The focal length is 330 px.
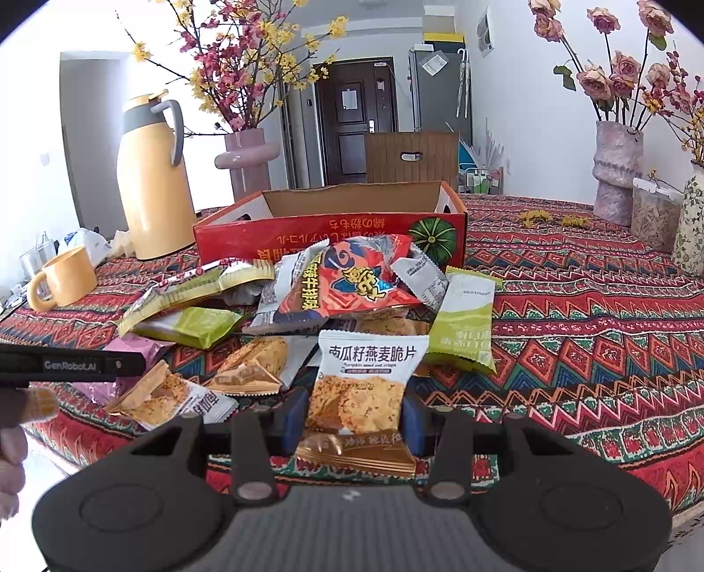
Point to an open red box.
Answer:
(330, 233)

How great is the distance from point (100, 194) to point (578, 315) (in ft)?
14.020

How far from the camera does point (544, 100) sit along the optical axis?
1.040 metres

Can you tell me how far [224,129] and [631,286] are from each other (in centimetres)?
77.3

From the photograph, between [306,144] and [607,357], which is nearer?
[607,357]

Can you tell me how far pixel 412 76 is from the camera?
8.039 feet

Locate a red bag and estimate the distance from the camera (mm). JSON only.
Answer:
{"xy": [352, 282], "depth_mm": 241}

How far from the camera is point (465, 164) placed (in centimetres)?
212.3

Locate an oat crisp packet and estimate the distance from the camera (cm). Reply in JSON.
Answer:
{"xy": [361, 387], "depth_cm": 14.2}

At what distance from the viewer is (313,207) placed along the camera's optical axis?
1.809 ft

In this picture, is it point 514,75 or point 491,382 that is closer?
point 491,382

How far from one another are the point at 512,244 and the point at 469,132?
2.891 m

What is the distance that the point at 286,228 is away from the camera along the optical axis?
0.347m

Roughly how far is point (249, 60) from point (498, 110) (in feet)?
6.276

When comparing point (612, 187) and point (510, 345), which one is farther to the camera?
point (612, 187)

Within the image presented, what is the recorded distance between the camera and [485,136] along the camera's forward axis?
83.93 inches

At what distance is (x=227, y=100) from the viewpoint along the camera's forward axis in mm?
489

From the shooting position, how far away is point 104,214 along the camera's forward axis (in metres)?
2.881

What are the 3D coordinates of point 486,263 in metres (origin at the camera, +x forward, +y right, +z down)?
(0.370, 0.162, -0.066)

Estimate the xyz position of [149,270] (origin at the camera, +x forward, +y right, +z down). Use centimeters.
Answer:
(45.8, -33.2, -7.7)
